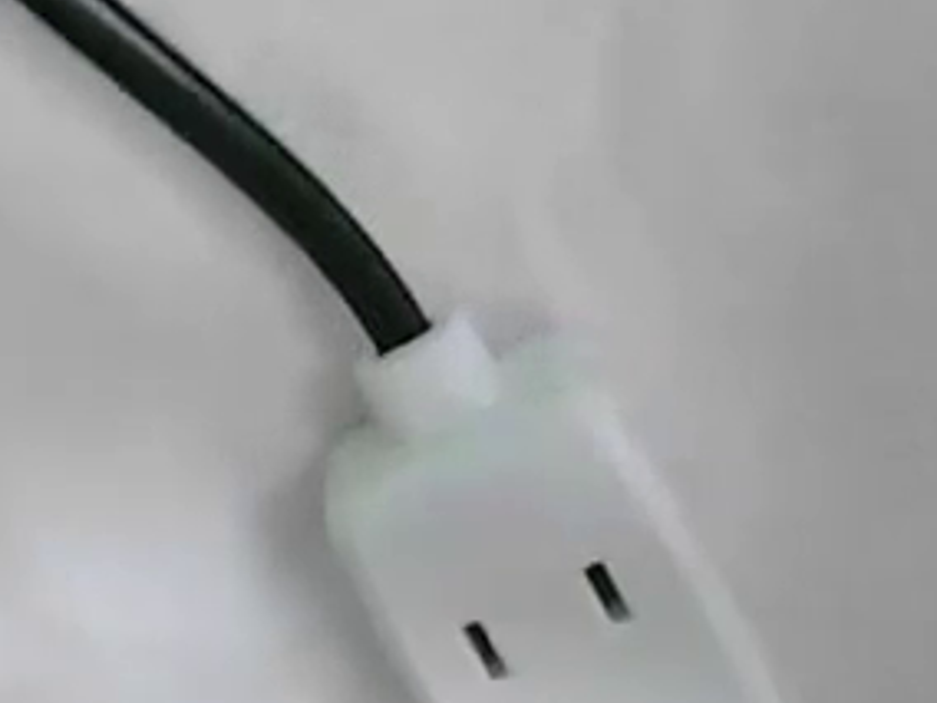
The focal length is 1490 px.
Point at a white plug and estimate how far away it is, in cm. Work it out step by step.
Pixel: (546, 595)
Edge pixels: (410, 677), (680, 519)
Size in pixels = √((680 - 410)² + (677 - 519)²) = 313 px
Real size ≈ 3.1 cm
Depth = focal length × real size / size in pixels = 1490 × 3.1 / 313 = 14.8 cm
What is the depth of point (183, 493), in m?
0.15
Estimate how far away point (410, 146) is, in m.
0.13
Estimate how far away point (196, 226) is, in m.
0.13
